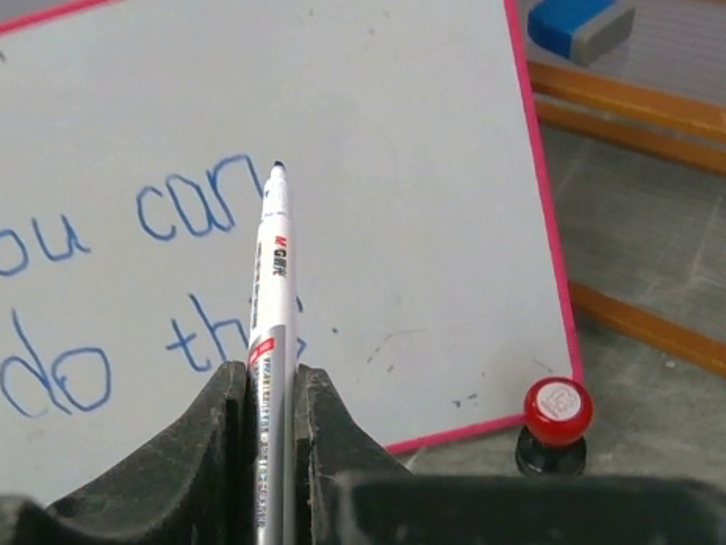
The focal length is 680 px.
<question>Which of the spot at (673, 254) and the spot at (488, 60) is at the greater distance from the camera?</question>
<answer>the spot at (673, 254)</answer>
<question>How far off is the spot at (673, 254) from the spot at (488, 60)?</question>
<answer>0.231 m</answer>
<question>Give the depth of the spot at (387, 284) relative to the camera.</question>
<answer>0.399 m</answer>
<question>what is distance of the spot at (197, 310) to the camera</question>
<answer>0.395 m</answer>
